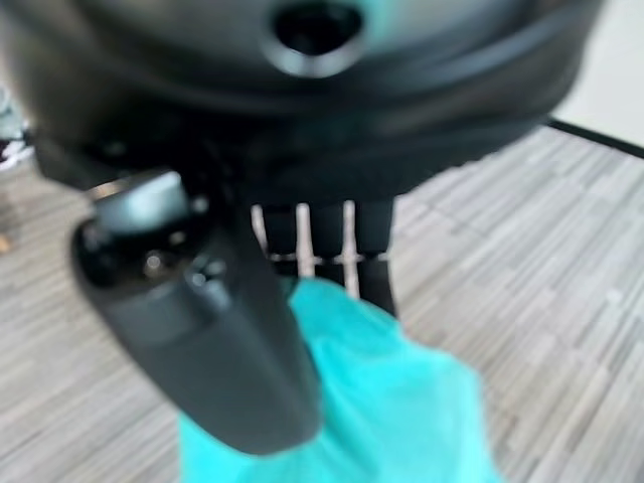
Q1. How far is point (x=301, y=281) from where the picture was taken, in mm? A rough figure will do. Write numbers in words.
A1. One hundred forty millimetres

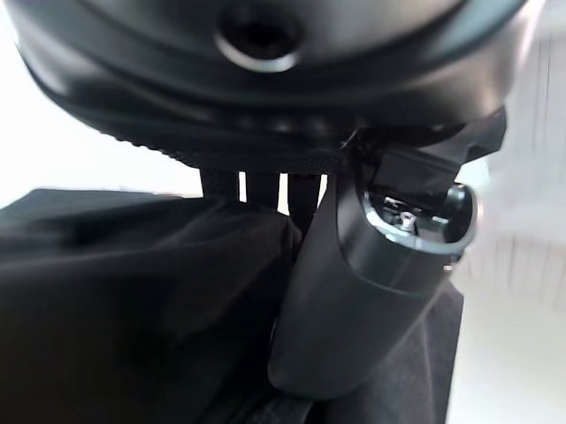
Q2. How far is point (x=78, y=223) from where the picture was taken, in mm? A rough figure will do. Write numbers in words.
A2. One hundred eight millimetres

